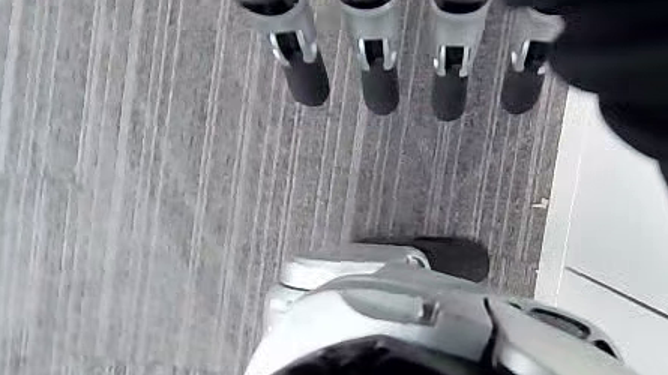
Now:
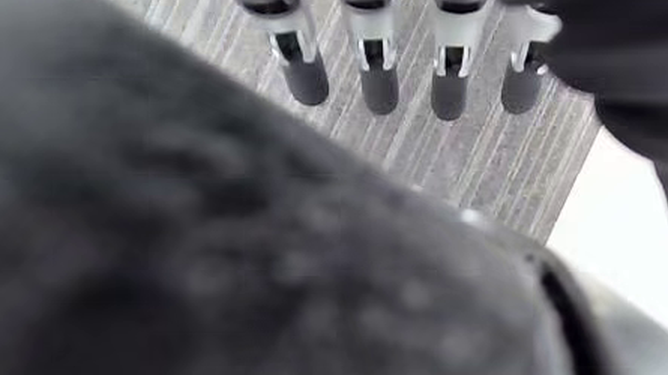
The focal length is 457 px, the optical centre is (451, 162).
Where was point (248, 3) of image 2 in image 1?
on the gripper
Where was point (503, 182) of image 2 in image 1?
[483, 147]
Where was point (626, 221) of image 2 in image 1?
[608, 149]
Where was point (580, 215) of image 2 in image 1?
[570, 158]
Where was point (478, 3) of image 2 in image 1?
on the gripper
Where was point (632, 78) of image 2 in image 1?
on the gripper
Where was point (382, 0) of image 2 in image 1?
on the gripper
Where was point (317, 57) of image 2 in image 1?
on the gripper
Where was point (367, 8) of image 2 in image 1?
on the gripper
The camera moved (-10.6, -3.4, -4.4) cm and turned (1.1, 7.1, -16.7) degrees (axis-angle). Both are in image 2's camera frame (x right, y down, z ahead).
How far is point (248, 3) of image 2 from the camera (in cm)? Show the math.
Same point in image 1: it moves with the camera, so can't triangulate
Estimated depth ~ 11.7 cm
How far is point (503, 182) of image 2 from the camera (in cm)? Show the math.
Same point in image 1: (483, 147)
Lens distortion: small
With the camera's turn undone = (483, 147) rotated by (-1.1, -7.1, 16.7) degrees = (429, 157)
Shift in x = 429 - 503 = -74 px
Pixels from centre = 429 - 451 = -22 px
Depth = (focal length * move right - pixels from centre * move ahead) / shift = (457 * (-10.6) - (-22) * (-4.4)) / (-74) = (-4844.2 - 96.8) / (-74) = -4941 / (-74) = 66.8 cm
